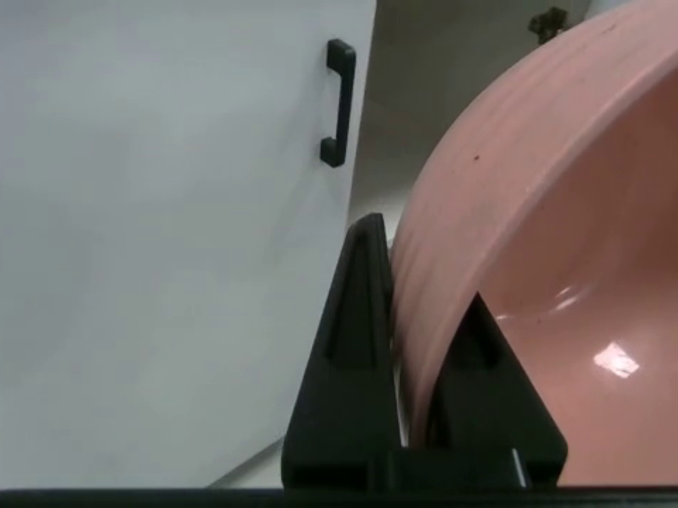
> Please report the distance between the lens and the spot at (245,110). (Unit: centimeters) Leave out the unit.
33.3
> What's the distance to the spot at (297,172) from the camera position (centimeters)? Leave out the unit.
40.3
> Out of the spot at (45,309) and the spot at (50,435), which one is the farther away?
spot at (50,435)
> Depth-wise, which is further back, the spot at (52,274) or the spot at (432,390)?
spot at (52,274)
> Find the distance between the spot at (476,150) and the camera. (Unit: centimeters) Leave out the unit.
8.1
> Next, the distance between the spot at (245,110) and the spot at (50,435). (Unit: centimeters) Leave out the unit.
31.8
> How far is the spot at (52,274) away from the spot at (476,150) (centimeters)? Leave out the unit.
32.0
